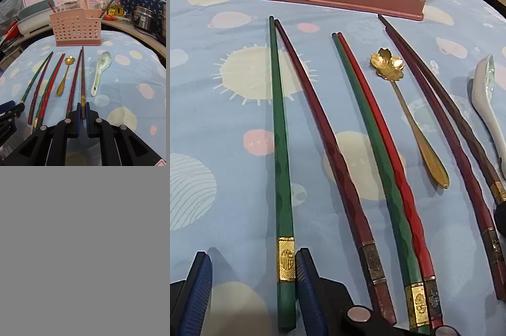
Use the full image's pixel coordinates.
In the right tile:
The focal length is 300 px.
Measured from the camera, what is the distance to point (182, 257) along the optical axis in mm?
113

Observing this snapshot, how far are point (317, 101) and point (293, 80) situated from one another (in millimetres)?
26

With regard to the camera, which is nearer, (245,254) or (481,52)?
(245,254)

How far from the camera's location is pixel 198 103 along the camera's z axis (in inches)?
6.53

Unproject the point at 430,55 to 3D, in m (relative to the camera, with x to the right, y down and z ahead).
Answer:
(0.090, -0.101, 0.255)

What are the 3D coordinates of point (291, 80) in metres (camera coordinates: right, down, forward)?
(-0.029, -0.058, 0.193)

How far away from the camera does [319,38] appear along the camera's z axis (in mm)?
233

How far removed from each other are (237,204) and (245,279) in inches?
1.43

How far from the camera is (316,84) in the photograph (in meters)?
0.195

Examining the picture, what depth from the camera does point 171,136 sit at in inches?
5.83

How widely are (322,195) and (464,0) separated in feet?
1.462

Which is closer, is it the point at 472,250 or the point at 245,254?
the point at 245,254

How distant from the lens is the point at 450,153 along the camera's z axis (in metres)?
0.185

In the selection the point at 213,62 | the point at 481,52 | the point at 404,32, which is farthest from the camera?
the point at 481,52

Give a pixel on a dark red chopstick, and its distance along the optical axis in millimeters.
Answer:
(328, 137), 169 millimeters

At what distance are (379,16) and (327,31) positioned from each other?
0.252 feet

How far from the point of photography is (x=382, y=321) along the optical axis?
75 millimetres

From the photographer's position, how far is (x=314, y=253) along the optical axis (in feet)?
0.426
